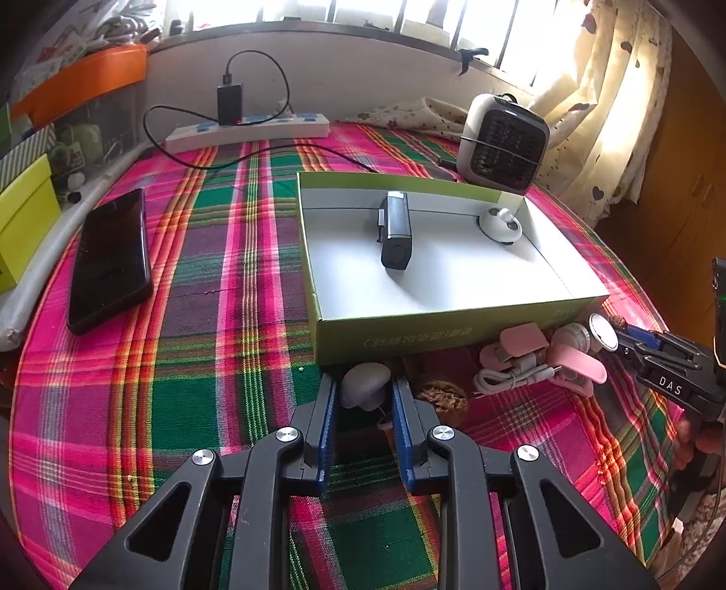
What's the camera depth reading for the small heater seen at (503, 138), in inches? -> About 10.7 in from the camera.
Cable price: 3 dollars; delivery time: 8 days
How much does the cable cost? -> The cable costs 3 dollars.
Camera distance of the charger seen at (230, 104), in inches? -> Roughly 11.5 in from the viewpoint.
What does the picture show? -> A gripper reaches toward small items beside a shallow green and white box on a colourful plaid cloth, with a phone, a power strip and a curtained window around it.
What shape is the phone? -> A rounded rectangle
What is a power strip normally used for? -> It is used to plug several electrical devices into one power source.
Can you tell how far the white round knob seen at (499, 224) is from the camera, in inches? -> Its depth is about 9.1 in.
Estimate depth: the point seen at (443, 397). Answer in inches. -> That's 4.3 in.
